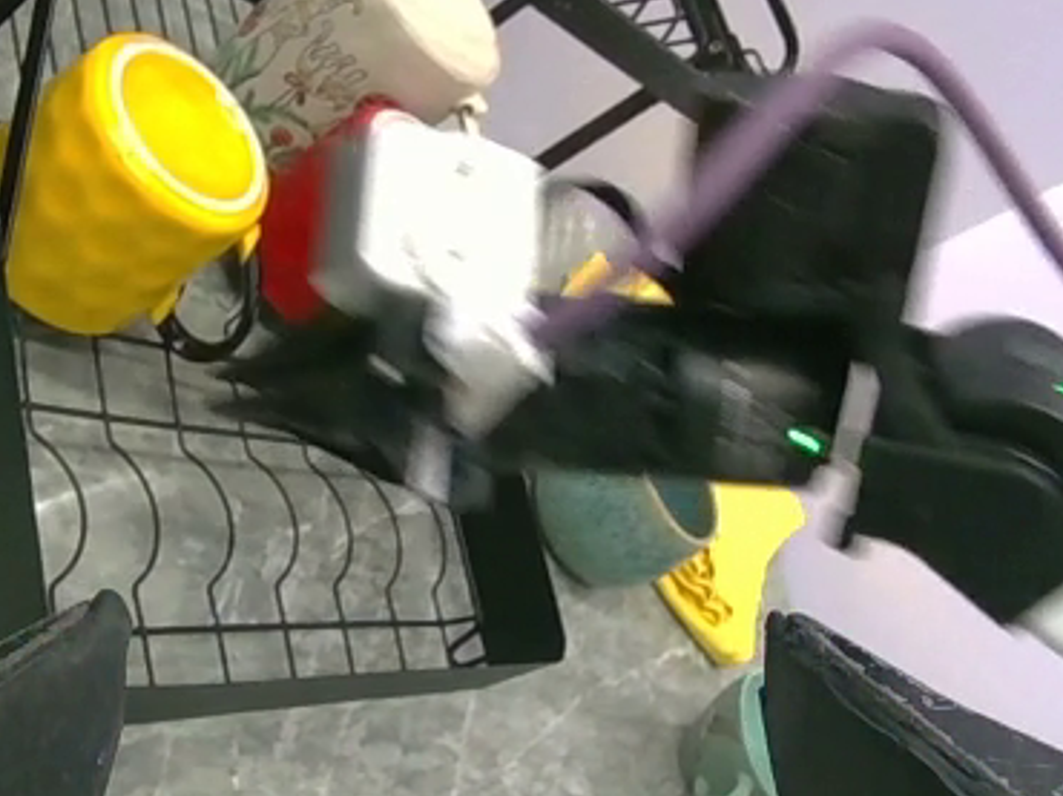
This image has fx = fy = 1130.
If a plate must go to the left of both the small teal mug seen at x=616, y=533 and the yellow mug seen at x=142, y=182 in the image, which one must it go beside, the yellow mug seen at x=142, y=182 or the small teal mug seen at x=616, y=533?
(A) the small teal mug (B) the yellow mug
(B) the yellow mug
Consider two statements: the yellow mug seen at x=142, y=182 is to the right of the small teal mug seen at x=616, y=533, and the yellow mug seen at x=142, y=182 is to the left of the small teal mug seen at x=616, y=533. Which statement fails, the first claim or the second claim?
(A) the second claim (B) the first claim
(B) the first claim
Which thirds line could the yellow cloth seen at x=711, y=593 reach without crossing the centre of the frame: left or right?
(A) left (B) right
(B) right
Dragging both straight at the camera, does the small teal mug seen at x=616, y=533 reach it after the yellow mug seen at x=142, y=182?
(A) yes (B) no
(A) yes
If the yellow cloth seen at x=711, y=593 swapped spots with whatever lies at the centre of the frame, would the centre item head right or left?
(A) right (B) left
(A) right
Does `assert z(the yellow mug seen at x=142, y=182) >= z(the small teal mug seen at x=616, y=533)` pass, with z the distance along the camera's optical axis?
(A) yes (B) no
(B) no
